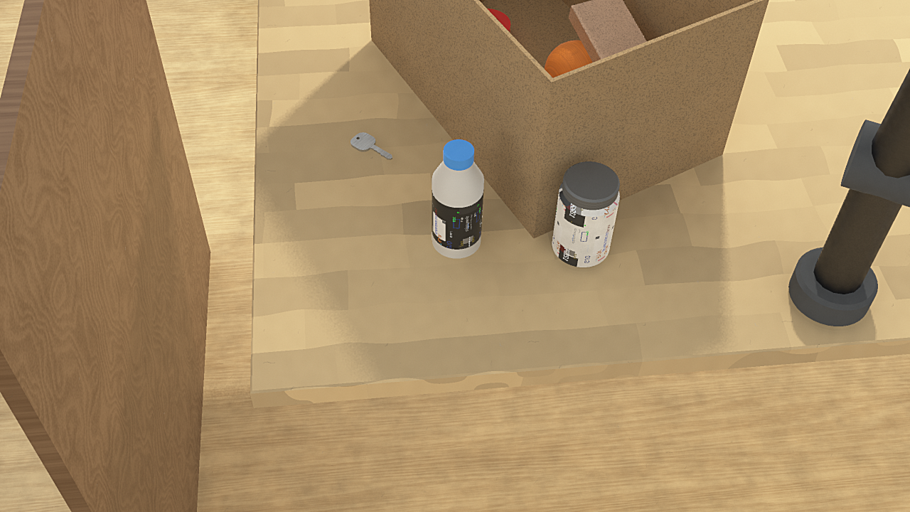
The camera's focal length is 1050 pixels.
Question: How much farther into the scene does the key @ (367, 144) lie than the jar @ (586, 214)? Round it. Write numbers in words.
Answer: Eighteen centimetres.

Question: What distance is there between the bottle @ (457, 202) and the jar @ (586, 214)? Round it. Write numbers in words.
Answer: Thirteen centimetres.

Question: From where this photo was taken, how far away is the bottle @ (457, 202)? Round it. Write numbers in words.
Answer: One hundred four centimetres.

Question: Distance of the spot at pixel (547, 140) from the lens? Round it. Write numbers in words.
Answer: One hundred two centimetres.

Question: camera to the spot at pixel (861, 152) distance pls
Round it. Write numbers in words.
Answer: Ninety-one centimetres.

Question: Checking: how far is the spot at pixel (846, 267) from my camera right now? Round it. Write numbers in words.
Answer: One hundred one centimetres.

Question: Find the depth of the spot at pixel (905, 153). Round it. Write numbers in words.
Answer: Eighty-seven centimetres.

Question: the depth at the spot at pixel (475, 21)? Round it. Write numbers in words.
Answer: One hundred five centimetres.

